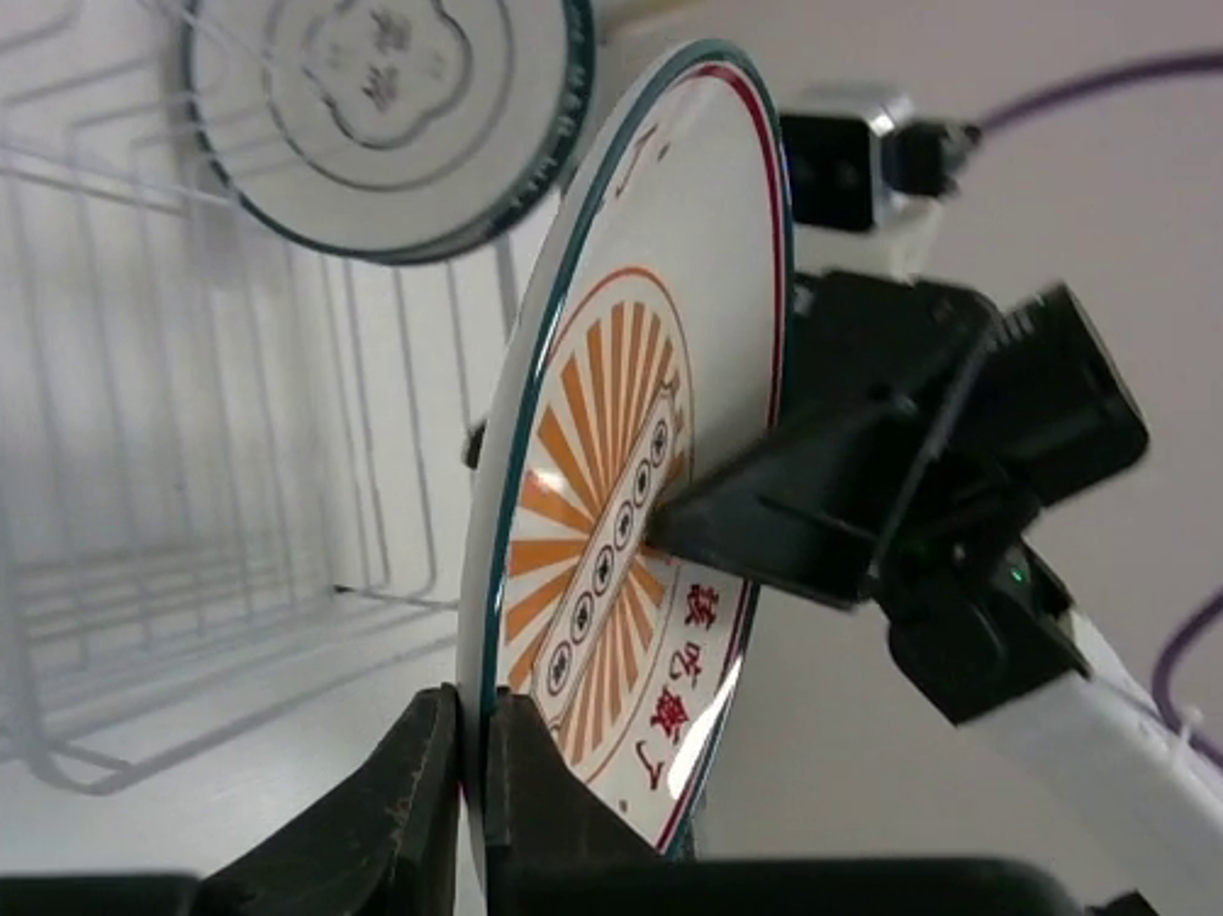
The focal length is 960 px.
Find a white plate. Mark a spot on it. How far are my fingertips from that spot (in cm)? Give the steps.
Where the fingertips would meet: pixel (474, 704), depth ≈ 14.9 cm
White plate: pixel (393, 132), depth ≈ 44.1 cm
Ahead = object depth − fingertip depth = 44.1 − 14.9 = 29.2 cm
Right of the fingertips ≈ -5.1 cm
Down from the fingertips ≈ -22.8 cm
Straight-line distance = √(ahead² + right² + down²) = √(29.2² + (-5.1)² + (-22.8)²) = 37.4 cm
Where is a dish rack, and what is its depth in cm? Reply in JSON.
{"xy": [96, 461], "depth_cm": 39.5}
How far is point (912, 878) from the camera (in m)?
0.03
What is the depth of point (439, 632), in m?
0.62
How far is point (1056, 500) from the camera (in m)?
0.37
